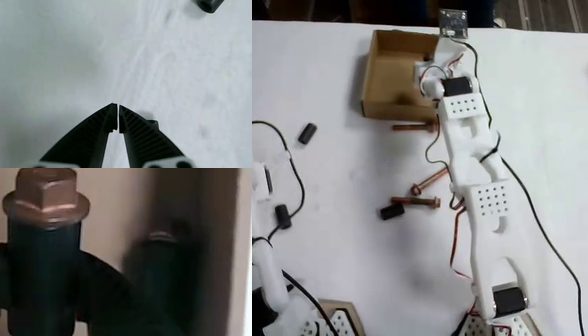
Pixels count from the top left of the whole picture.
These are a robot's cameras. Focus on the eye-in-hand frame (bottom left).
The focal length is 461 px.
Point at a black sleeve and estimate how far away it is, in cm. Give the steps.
Pixel: (40, 283)
Opposite edges: (8, 282), (76, 287)
Size in pixels = sqrt((76 - 8)^2 + (287 - 282)^2) = 68 px
True size: about 1.9 cm
Depth = focal length * true size / size in pixels = 461 * 1.9 / 68 = 12.9 cm
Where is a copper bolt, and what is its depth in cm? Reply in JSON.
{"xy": [46, 200], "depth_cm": 11.4}
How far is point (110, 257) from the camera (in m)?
0.18
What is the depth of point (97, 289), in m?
0.11
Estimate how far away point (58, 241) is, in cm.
11.6
